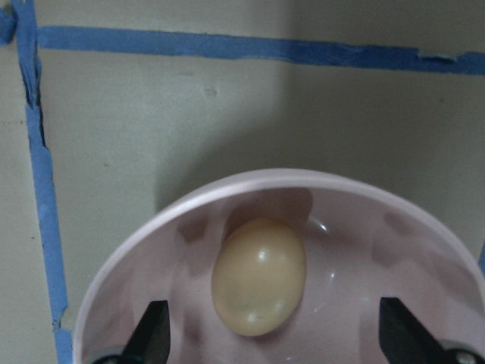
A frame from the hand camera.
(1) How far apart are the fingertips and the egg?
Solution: 0.017 m
